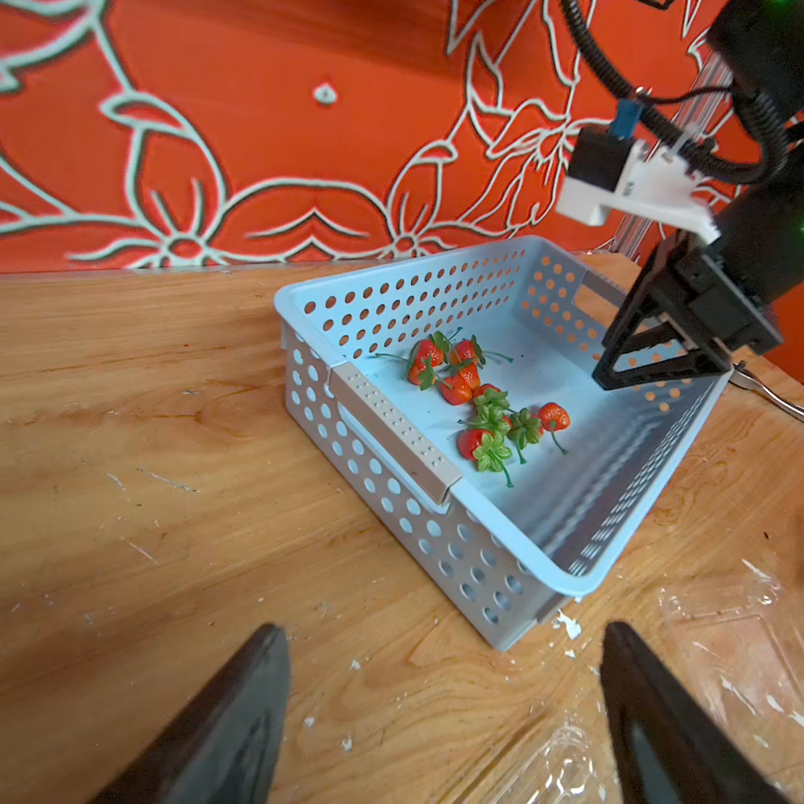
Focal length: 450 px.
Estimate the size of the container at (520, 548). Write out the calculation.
Actual span ≈ 20.8 cm
Opposite edges: (390, 262), (630, 536)
Apparent span = √((630 - 390)² + (536 - 262)²) = 364 px
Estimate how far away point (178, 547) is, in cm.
21.9
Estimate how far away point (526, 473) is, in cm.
32.1
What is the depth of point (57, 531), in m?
0.209
